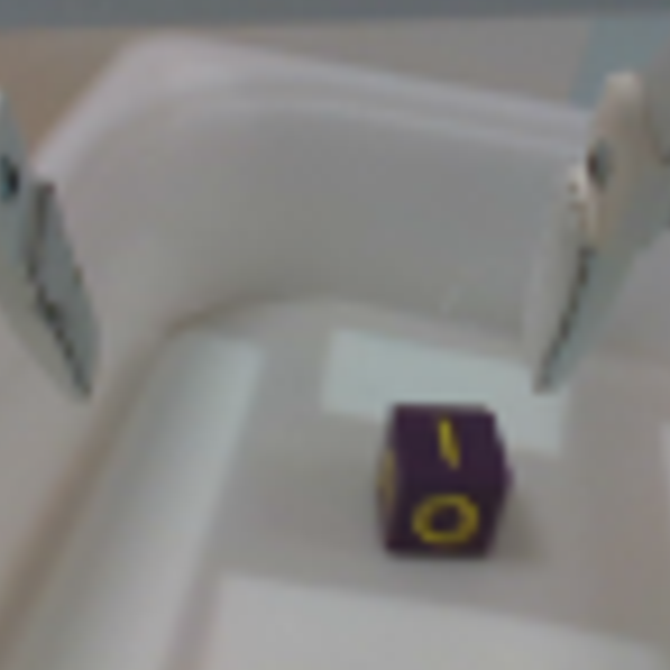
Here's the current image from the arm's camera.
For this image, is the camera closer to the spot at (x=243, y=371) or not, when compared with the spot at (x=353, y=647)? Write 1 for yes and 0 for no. 0
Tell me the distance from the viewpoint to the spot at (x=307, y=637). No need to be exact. 28 cm.
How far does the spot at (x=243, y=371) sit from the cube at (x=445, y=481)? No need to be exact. 11 cm.
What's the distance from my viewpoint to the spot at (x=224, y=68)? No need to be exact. 36 cm.
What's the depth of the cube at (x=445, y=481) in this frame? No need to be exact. 29 cm.
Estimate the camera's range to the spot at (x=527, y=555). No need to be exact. 31 cm.
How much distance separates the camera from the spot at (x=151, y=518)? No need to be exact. 31 cm.
